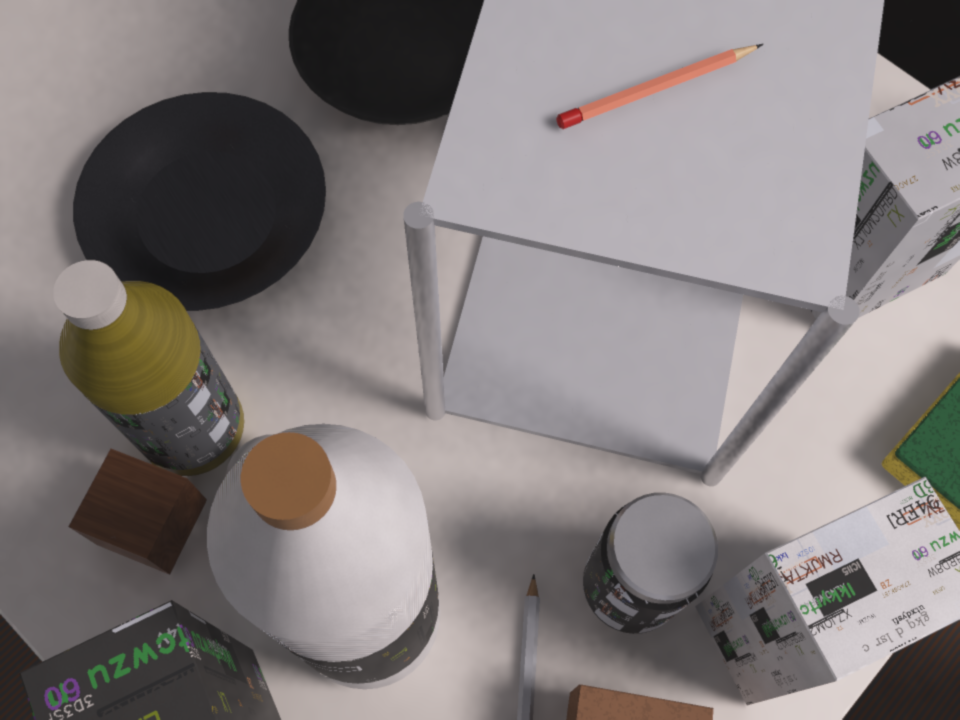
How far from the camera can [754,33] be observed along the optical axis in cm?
48.7

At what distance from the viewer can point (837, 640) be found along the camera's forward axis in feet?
1.564

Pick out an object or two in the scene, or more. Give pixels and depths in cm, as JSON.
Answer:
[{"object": "box", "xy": [839, 596], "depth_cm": 48.4}]

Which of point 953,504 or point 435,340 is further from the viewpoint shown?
point 953,504

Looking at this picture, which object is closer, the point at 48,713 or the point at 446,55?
the point at 48,713

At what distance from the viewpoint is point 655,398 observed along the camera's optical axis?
2.252 feet

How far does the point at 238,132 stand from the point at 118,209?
100mm

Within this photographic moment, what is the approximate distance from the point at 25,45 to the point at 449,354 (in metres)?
0.405

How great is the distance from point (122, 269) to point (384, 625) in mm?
378

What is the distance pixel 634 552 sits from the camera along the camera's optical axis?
0.536 meters

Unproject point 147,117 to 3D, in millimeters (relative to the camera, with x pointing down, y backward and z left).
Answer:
(-171, -745, 234)

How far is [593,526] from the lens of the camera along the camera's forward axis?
66.1cm

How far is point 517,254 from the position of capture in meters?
0.724

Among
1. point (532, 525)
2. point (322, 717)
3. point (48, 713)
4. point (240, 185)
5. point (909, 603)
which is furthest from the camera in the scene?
point (240, 185)

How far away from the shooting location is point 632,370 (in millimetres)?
693

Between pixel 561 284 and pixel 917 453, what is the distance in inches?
9.80

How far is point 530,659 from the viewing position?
0.622 meters

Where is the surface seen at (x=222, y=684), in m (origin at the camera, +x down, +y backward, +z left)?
(0.149, -0.484, 0.118)
